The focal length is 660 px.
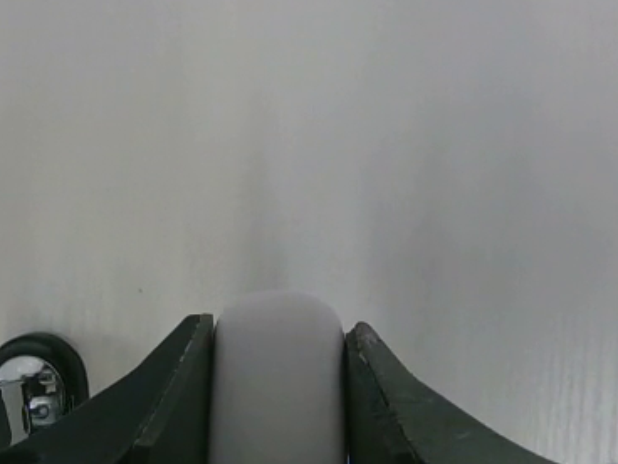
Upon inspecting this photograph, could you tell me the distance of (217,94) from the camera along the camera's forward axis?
0.227 metres

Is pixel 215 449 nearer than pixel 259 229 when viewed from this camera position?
Yes

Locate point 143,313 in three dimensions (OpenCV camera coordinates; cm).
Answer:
(-5.7, 2.8, 22.3)

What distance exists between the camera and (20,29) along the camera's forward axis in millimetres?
237

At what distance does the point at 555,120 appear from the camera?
21.5cm

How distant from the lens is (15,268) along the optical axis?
0.228 metres

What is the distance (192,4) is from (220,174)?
61 mm

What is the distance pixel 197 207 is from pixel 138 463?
0.155m

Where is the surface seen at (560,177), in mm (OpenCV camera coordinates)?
(79, -17, 213)

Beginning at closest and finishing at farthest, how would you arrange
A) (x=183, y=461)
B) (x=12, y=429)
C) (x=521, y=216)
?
(x=183, y=461)
(x=12, y=429)
(x=521, y=216)

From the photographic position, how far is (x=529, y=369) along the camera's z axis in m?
0.209

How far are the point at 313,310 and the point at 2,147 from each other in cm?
15.6

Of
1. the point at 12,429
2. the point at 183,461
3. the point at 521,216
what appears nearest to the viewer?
the point at 183,461

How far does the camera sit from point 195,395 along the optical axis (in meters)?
0.116

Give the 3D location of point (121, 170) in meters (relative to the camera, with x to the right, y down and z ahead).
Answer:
(-0.066, -0.021, 0.228)

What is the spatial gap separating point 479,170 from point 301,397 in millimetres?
118

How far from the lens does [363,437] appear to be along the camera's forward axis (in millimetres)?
109

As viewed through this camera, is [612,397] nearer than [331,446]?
No

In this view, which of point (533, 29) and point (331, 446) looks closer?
point (331, 446)

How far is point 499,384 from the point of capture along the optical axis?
0.688 ft

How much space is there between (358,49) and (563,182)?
0.260 ft

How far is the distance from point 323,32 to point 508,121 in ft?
0.223

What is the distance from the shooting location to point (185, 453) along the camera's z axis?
0.105 metres
